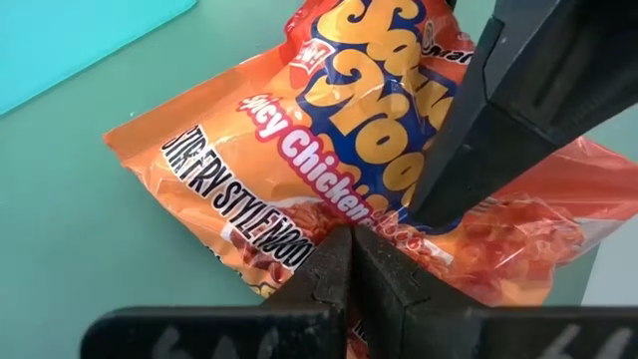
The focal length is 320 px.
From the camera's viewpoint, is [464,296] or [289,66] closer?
[464,296]

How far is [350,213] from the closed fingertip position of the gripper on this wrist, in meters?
0.01

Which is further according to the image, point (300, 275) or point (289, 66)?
point (289, 66)

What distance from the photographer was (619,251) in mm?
139

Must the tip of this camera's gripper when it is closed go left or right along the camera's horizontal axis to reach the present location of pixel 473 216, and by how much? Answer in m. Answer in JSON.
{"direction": "right", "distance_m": 0.040}

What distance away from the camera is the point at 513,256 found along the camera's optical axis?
10.2 centimetres

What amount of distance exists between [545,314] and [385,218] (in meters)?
0.07

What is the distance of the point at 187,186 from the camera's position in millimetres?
98

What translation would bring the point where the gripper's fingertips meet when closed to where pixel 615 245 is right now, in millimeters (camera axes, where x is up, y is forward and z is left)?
(-9, 31, -119)

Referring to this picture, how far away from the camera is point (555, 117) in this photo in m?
0.07

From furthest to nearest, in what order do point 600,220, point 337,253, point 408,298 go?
point 600,220, point 337,253, point 408,298

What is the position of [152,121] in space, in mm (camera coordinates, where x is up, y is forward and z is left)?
(20, 105, 56)

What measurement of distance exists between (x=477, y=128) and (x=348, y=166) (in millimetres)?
38

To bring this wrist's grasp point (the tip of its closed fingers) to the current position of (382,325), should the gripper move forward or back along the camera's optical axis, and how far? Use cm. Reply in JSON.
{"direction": "back", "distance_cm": 3.8}

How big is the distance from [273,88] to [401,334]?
77mm

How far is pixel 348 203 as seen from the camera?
10.1 cm

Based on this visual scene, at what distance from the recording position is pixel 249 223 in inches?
3.83

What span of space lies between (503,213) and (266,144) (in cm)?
8.0

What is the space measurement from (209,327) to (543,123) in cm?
7.4

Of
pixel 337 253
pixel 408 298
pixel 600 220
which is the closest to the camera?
pixel 408 298

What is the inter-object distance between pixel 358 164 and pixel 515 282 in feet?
0.21

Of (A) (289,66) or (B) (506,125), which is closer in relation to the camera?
(B) (506,125)

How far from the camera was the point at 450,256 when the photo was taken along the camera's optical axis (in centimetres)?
10.2

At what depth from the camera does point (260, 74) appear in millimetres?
112

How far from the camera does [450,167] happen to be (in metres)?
0.08

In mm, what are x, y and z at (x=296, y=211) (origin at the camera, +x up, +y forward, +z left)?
(-9, 98, 8)

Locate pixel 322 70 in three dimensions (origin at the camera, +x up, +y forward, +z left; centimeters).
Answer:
(3.3, 9.5, 0.0)
